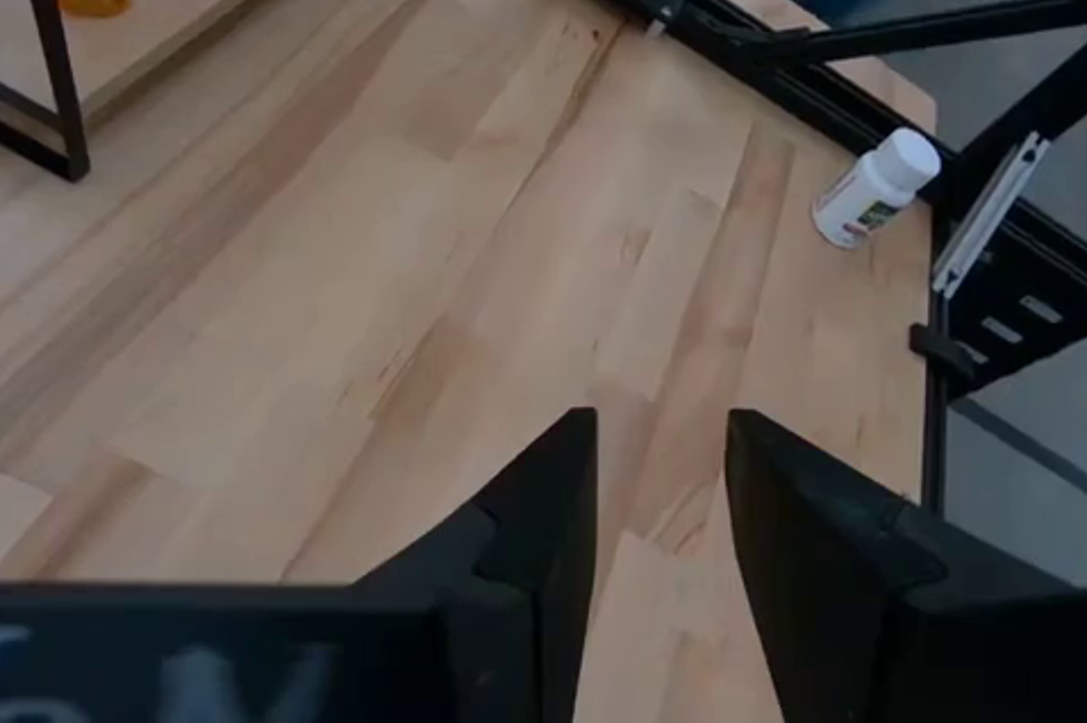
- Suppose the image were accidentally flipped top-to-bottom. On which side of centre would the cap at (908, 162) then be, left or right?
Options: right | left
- right
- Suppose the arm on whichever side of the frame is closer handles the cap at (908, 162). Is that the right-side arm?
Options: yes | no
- yes
